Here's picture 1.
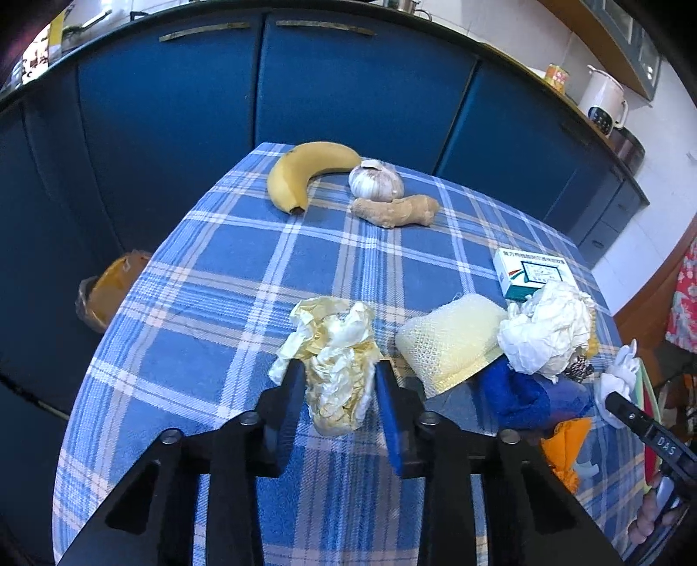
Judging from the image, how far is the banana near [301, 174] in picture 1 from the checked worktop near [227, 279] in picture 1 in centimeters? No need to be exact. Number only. 12
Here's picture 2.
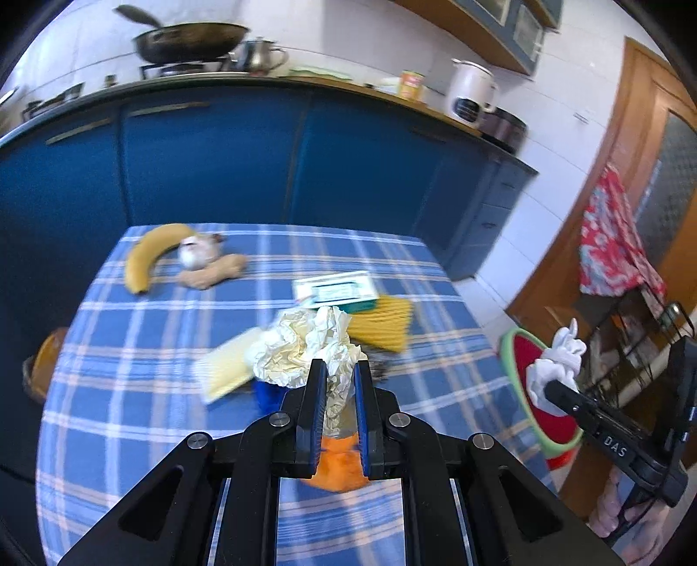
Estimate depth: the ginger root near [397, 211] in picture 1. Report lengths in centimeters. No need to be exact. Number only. 23
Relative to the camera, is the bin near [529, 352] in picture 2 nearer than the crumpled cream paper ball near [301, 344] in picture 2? no
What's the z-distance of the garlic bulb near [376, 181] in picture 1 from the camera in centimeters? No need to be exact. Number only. 24
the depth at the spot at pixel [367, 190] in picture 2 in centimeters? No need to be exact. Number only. 70
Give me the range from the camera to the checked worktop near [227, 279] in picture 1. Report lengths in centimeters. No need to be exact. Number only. 17
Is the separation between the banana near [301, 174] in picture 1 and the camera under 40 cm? yes
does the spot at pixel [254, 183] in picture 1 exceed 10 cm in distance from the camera yes
